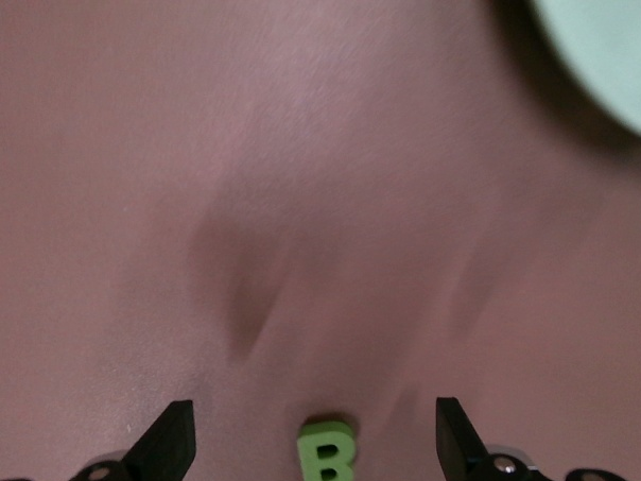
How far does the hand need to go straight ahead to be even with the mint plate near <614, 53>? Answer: Around 14 millimeters.
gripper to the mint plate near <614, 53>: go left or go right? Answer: Right.
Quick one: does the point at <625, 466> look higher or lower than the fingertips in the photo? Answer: Lower.
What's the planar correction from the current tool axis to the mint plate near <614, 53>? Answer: 120 millimeters right / 140 millimeters up.
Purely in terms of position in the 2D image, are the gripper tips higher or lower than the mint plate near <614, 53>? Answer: Lower.
